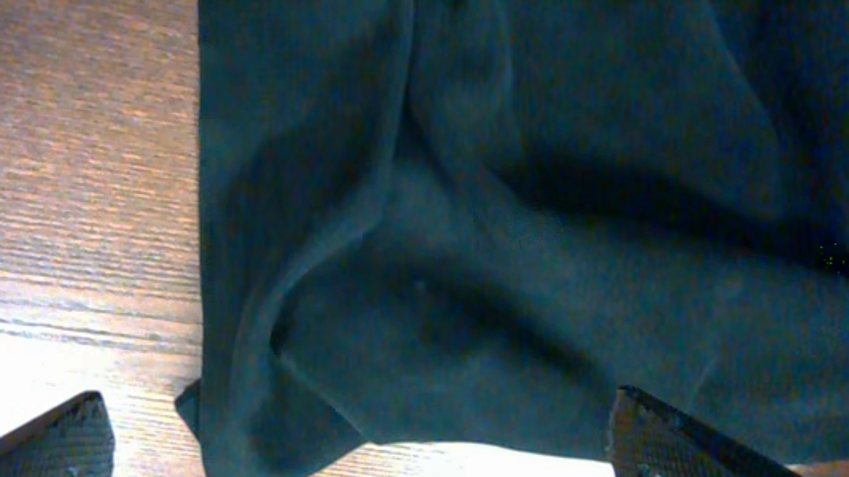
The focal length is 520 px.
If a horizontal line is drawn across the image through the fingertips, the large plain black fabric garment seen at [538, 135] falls above it.
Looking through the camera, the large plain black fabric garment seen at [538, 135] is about 174 mm away.
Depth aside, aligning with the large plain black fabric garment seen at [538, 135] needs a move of 59 mm to the right and 26 mm up.
